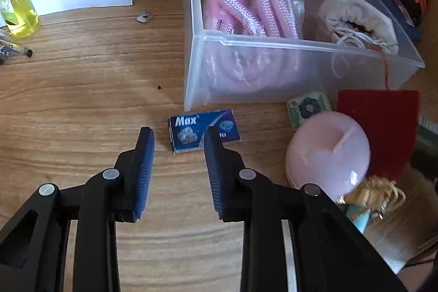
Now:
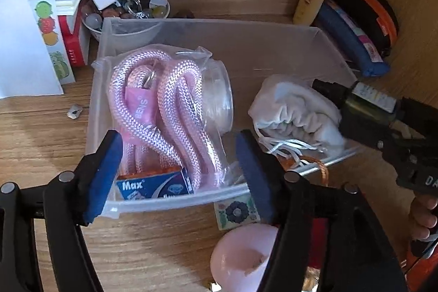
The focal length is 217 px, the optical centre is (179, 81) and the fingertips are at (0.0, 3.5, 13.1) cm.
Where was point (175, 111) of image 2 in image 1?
out of view
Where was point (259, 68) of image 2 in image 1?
[314, 2]
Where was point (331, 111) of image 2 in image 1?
[385, 19]
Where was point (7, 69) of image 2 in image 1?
out of view
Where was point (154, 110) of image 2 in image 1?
out of view
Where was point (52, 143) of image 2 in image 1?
[119, 42]
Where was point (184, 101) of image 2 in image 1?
out of view
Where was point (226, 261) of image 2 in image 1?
[308, 144]
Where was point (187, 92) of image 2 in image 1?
out of view
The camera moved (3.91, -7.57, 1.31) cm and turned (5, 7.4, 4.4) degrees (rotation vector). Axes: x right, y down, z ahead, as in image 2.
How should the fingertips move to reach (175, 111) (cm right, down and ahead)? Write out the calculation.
In image 1: out of view, so can't triangulate
Depth by eye ≈ 13.6 cm
Right of the camera = (x − centre x) × depth / focal length = (175 − 179) × 13.6 / 217 = -0.3 cm
Down from the camera = (y − centre y) × depth / focal length = (111 − 81) × 13.6 / 217 = 1.9 cm
From the fingertips = (right, down, depth) − fingertips = (-0.3, 1.9, 13.6) − (0.0, 3.5, 13.1) = (-0.3, -1.6, 0.5) cm
Would closing now pinch that exact spot? maybe
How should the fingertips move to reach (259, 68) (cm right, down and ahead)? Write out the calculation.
In image 1: (314, 2)
Lens distortion: too large to triangulate
Depth by eye ≈ 26.2 cm
Right of the camera ≈ 10.2 cm
Down from the camera ≈ -1.6 cm
From the fingertips = (right, down, depth) − fingertips = (10.2, -1.6, 26.2) − (0.0, 3.5, 13.1) = (10.2, -5.1, 13.1) cm
Would closing now pinch that exact spot? no
